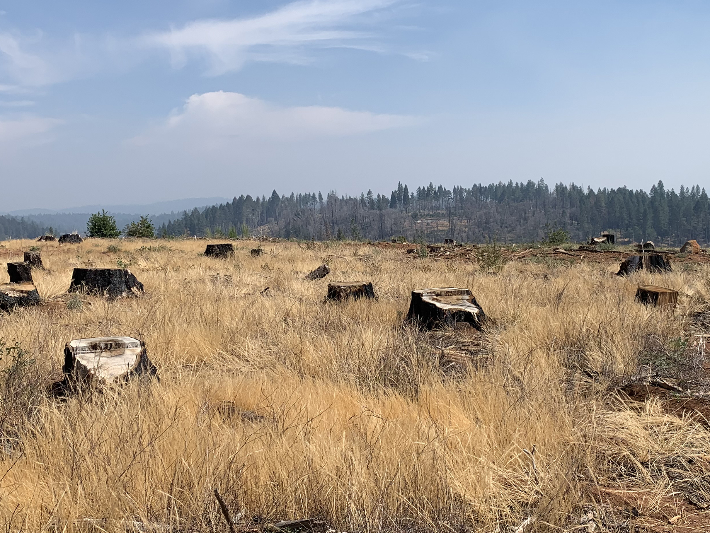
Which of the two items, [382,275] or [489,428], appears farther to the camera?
[382,275]

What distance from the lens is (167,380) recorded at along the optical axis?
4358 mm

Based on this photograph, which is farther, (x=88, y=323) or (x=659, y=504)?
(x=88, y=323)

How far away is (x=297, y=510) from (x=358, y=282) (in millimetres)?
6640

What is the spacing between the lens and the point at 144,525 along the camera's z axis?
2379 mm

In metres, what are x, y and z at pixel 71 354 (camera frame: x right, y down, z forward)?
(-1.98, 0.62, 4.44)

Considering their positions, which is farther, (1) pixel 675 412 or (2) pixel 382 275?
(2) pixel 382 275

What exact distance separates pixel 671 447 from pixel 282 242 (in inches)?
917

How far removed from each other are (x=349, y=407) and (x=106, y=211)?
2900 cm

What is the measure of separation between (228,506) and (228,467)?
0.18 m

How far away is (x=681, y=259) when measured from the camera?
1481 cm

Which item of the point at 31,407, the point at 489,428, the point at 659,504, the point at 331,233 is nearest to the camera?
the point at 659,504

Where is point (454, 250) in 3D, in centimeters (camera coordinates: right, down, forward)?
(348, -55, 1957)

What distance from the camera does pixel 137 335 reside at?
5929 mm

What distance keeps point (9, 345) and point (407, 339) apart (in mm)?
3523

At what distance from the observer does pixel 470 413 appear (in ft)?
11.2

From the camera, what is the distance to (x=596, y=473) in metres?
2.77

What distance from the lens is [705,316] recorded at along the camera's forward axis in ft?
21.4

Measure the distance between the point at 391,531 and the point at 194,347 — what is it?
3716 mm

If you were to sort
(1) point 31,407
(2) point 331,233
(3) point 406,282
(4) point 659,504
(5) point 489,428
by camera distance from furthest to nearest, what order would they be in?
1. (2) point 331,233
2. (3) point 406,282
3. (1) point 31,407
4. (5) point 489,428
5. (4) point 659,504

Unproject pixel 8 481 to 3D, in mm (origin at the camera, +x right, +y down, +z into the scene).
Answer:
(-1484, 934, 2778)

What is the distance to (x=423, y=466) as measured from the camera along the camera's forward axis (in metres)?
2.66

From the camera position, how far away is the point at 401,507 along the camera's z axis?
8.15ft
